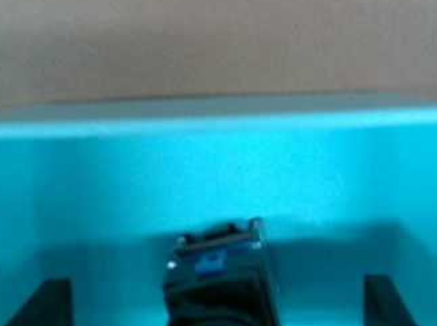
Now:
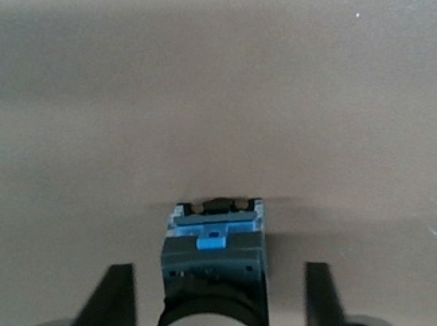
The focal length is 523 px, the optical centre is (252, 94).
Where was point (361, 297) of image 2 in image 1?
out of view
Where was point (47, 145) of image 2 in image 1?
out of view
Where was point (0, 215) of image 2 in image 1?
out of view
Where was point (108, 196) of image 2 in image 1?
out of view
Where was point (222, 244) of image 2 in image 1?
moved
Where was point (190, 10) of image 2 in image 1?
out of view
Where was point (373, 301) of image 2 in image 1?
out of view
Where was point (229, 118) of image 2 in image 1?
out of view
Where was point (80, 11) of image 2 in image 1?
out of view
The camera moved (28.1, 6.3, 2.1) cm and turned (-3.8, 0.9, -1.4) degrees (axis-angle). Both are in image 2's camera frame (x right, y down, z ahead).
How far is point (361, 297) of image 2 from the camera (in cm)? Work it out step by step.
Match in image 1: out of view, so can't triangulate
Depth by eye ≈ 18.9 cm
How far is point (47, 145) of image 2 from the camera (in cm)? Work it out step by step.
Match in image 1: out of view, so can't triangulate
Depth by eye ≈ 17.6 cm
